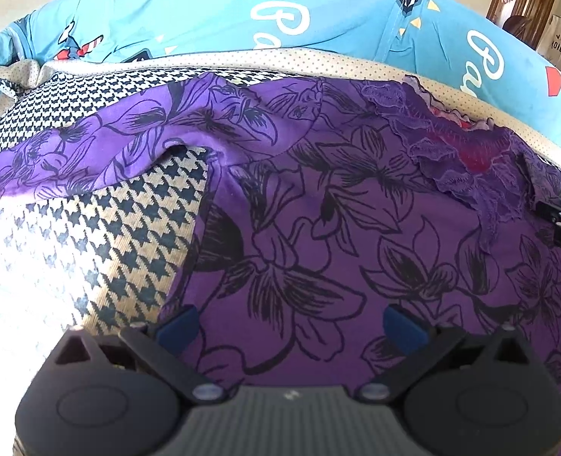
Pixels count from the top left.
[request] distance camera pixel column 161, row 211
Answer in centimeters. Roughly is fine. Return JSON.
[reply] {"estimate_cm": 21}
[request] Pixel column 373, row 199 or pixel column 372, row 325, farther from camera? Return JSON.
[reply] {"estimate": "pixel column 373, row 199"}
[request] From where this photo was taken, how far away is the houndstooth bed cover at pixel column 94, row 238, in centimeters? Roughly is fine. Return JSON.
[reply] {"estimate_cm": 19}
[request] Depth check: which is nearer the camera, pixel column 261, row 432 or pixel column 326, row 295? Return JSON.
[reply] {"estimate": "pixel column 261, row 432"}
